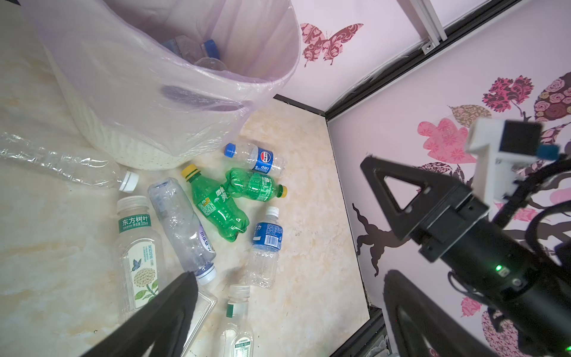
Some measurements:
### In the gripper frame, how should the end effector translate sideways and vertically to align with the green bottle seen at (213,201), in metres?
Move 0.138 m to the left and 0.129 m down.

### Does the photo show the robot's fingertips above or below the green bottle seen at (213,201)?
In the photo, the robot's fingertips are below the green bottle seen at (213,201).

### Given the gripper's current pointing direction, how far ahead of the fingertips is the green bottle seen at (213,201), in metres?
Roughly 0.250 m.

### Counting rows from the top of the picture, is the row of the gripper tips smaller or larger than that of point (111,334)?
The row number is smaller for the gripper tips.

